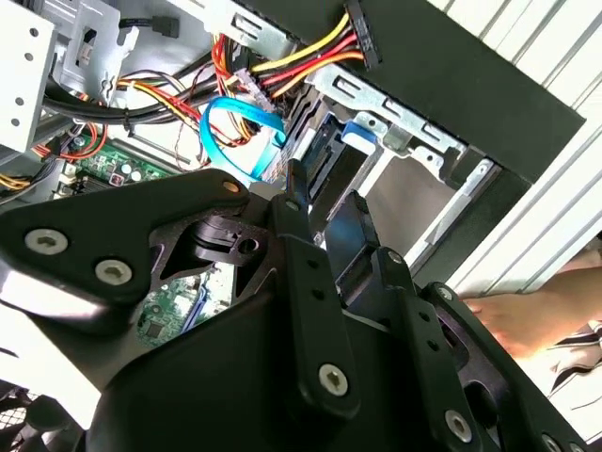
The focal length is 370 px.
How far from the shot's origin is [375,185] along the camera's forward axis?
334 millimetres

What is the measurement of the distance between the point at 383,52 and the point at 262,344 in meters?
0.12

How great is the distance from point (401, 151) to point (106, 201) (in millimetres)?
146

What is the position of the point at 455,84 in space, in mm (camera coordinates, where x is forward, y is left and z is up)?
(155, -65, 59)

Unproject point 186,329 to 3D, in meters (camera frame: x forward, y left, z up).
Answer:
(0.409, 0.125, -0.116)

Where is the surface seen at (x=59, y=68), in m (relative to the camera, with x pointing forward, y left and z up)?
(0.249, 0.163, 0.106)

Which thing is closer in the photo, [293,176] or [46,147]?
[293,176]

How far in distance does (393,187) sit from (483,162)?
4.66 inches

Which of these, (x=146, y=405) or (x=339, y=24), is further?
(x=339, y=24)

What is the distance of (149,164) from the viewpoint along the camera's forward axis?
326 millimetres

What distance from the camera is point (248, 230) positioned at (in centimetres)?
10.8

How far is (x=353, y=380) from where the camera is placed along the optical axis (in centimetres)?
6.7

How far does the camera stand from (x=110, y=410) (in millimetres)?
54

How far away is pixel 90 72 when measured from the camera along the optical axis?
247 millimetres

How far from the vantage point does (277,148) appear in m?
0.25

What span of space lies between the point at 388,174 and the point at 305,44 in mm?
187

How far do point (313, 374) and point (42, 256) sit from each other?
5.0cm

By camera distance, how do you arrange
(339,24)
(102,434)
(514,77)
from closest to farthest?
(102,434) < (339,24) < (514,77)

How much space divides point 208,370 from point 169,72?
0.29 m

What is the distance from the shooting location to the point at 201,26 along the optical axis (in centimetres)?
28.8

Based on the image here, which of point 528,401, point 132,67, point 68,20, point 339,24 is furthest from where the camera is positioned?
point 132,67

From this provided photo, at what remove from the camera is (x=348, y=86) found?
0.516 ft

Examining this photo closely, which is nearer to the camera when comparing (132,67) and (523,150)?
(523,150)
